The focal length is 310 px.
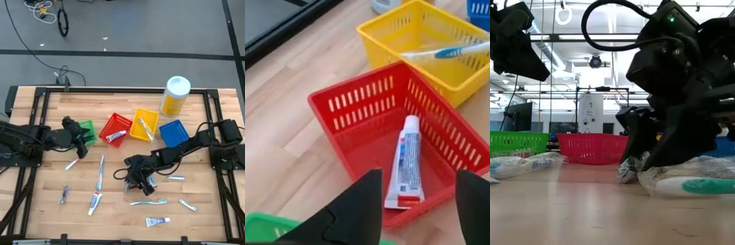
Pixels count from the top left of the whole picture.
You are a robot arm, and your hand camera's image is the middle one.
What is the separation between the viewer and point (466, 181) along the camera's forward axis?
91 mm

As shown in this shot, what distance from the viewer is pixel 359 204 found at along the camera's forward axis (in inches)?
3.08

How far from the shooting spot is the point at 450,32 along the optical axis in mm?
386

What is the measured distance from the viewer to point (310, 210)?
27.9 cm

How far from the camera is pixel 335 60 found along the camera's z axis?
42.2cm

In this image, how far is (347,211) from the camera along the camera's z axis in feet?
0.24

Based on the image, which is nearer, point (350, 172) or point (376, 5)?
point (350, 172)

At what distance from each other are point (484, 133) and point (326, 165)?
0.567 feet

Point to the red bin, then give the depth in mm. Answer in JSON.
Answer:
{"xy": [400, 135], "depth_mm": 302}

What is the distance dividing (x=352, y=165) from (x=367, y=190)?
21.8cm

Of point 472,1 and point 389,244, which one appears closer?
point 389,244

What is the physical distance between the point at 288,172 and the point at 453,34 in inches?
10.26

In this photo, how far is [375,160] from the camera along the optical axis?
1.007ft

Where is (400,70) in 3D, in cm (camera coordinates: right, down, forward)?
(3.6, -5.4, 32.3)

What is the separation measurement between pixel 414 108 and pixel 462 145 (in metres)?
0.08

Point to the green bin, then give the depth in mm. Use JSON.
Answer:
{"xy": [264, 234], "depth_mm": 218}

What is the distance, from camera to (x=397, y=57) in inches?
12.82

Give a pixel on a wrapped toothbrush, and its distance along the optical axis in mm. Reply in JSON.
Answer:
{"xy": [460, 50], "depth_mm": 347}

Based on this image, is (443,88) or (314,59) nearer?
(443,88)

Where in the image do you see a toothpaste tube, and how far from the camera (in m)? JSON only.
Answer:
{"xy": [407, 164], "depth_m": 0.281}

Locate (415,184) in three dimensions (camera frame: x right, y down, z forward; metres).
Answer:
(0.044, 0.056, 0.270)

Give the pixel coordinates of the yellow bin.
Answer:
(433, 41)
